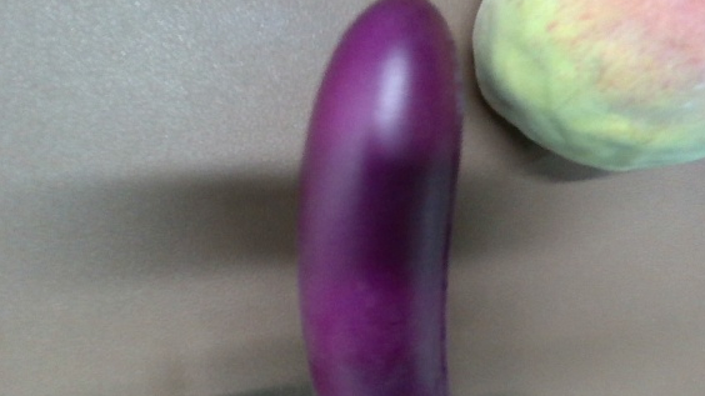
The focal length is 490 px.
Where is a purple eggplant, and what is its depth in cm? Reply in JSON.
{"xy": [384, 134], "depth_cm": 10.7}
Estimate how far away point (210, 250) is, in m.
0.144
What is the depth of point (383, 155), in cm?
10.8
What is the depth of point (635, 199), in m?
0.168
